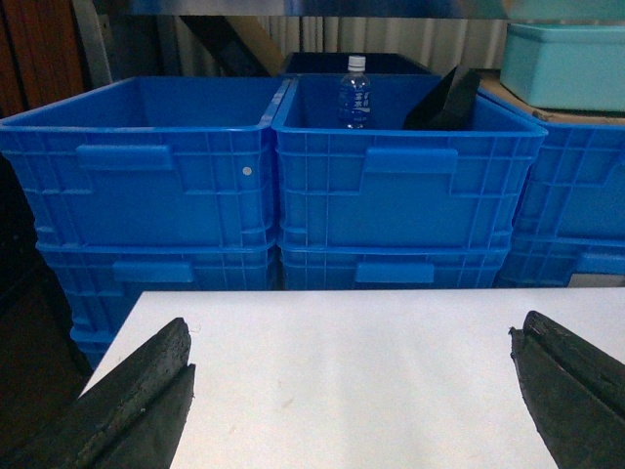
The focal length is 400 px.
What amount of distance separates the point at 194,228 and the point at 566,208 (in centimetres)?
49.5

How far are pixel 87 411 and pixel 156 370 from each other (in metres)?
0.016

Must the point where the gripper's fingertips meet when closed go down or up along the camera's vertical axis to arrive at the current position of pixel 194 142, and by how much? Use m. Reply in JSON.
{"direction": "up", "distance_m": 0.134}

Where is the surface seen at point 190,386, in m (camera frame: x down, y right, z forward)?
(0.044, -0.039, 0.119)

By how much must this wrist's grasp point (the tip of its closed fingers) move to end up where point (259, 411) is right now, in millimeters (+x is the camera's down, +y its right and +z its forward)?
(137, -66, 271)

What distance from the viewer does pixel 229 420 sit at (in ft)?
1.190

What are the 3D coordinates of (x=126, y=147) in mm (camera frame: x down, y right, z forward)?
(-106, -214, 435)

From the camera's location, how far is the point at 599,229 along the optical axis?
54.4 cm

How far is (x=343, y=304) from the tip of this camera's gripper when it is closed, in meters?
0.408

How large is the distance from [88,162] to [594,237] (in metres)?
0.660

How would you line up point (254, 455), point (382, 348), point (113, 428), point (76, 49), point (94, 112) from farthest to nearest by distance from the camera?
point (76, 49) > point (94, 112) > point (382, 348) > point (254, 455) > point (113, 428)

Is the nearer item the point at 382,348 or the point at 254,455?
the point at 254,455

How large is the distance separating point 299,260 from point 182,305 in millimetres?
160

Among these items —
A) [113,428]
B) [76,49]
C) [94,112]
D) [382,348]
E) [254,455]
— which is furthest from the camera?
[76,49]

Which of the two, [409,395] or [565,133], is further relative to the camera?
[565,133]

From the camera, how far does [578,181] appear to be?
51.1 cm

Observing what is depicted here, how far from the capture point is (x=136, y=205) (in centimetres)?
47.8

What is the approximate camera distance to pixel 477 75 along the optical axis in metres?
0.638

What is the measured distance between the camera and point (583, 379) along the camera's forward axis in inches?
3.05

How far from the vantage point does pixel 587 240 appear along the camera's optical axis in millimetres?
549

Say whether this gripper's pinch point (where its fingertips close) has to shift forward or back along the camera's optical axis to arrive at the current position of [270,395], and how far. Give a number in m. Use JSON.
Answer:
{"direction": "forward", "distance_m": 0.287}

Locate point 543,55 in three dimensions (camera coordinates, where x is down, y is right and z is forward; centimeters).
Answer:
(-25.4, 30.2, 53.0)

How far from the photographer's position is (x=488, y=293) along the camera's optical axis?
525 mm

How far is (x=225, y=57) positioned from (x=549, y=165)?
1048 millimetres

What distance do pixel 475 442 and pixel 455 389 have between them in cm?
5.8

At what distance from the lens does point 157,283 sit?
540 mm

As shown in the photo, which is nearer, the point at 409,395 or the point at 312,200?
the point at 409,395
